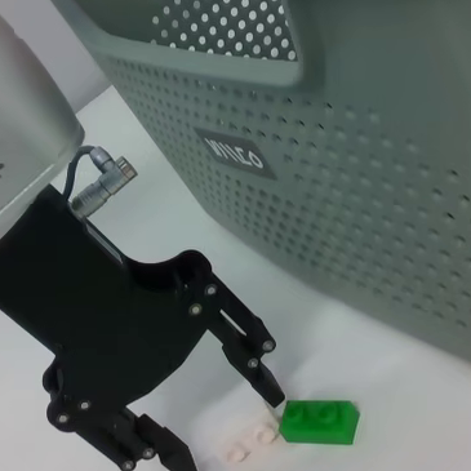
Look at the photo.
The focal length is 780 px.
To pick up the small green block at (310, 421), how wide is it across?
Roughly 17 millimeters
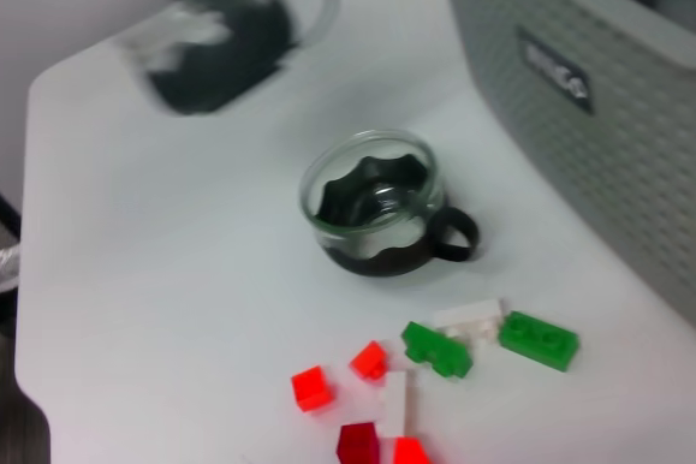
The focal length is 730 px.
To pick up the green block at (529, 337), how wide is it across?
Roughly 18 millimeters
